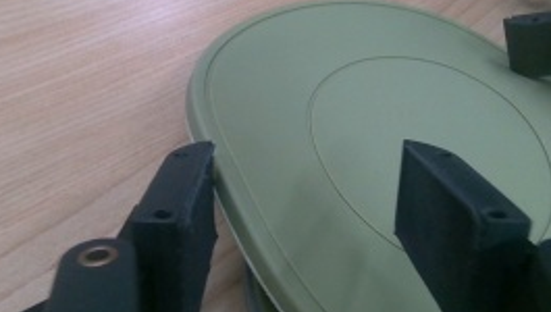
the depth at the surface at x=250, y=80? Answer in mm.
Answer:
152
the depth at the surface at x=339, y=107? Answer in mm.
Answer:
153
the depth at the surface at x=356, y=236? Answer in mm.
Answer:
111
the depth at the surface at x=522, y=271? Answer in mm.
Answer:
71
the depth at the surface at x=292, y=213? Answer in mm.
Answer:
111
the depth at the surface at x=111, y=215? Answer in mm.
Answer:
135
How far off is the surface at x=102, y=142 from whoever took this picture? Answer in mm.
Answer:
149
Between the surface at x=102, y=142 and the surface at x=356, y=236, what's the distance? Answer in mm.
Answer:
89
